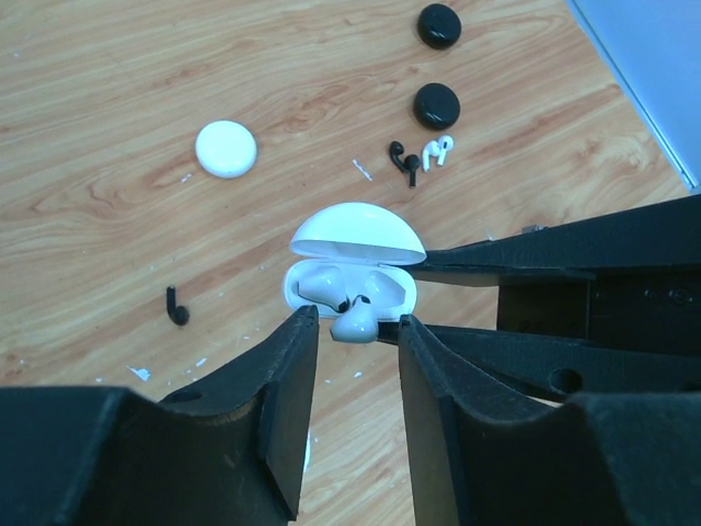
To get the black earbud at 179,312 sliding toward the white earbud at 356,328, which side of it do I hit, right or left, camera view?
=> left
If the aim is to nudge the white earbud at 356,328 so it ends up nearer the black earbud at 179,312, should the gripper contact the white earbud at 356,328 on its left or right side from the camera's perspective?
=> right
